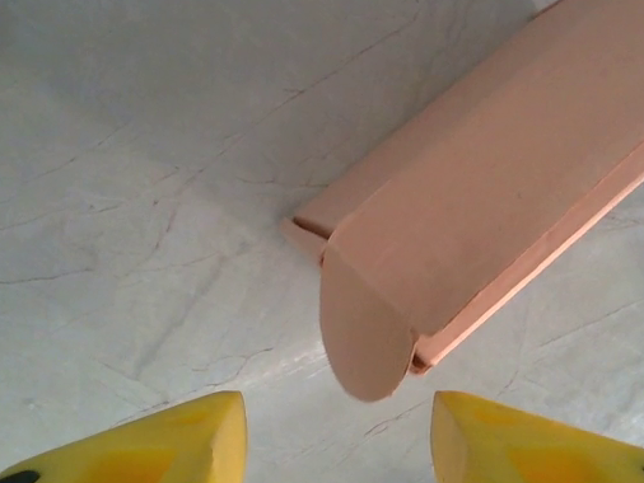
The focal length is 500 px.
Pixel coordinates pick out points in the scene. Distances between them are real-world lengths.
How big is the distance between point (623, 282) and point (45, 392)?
0.927 ft

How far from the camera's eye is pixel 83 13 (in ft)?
0.626

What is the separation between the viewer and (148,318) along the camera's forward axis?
0.217 meters

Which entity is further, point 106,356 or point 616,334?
point 616,334

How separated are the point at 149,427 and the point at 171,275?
0.145 m

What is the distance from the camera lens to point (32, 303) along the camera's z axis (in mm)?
207

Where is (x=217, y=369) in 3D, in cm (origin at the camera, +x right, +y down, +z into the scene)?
(-4.7, 5.7, 22.6)

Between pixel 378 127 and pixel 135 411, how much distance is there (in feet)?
0.541

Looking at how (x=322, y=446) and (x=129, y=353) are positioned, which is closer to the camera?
(x=129, y=353)

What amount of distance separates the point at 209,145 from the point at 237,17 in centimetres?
5.3

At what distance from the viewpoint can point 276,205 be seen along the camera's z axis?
8.58 inches

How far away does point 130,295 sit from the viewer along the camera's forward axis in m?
0.213

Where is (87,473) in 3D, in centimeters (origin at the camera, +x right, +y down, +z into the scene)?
(-3.1, 3.0, 6.6)

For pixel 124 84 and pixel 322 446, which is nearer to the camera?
pixel 124 84

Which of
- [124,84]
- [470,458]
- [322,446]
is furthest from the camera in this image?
[322,446]

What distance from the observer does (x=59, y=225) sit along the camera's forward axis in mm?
203

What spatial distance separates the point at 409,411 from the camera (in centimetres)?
24.8

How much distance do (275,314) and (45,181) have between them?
0.109 meters

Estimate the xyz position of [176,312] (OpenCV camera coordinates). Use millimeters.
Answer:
(-63, 30, 218)

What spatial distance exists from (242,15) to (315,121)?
0.051m

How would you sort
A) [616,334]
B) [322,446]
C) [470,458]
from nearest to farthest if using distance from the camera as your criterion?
[470,458]
[322,446]
[616,334]

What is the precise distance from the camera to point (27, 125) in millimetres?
195

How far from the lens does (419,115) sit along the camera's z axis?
0.220 metres
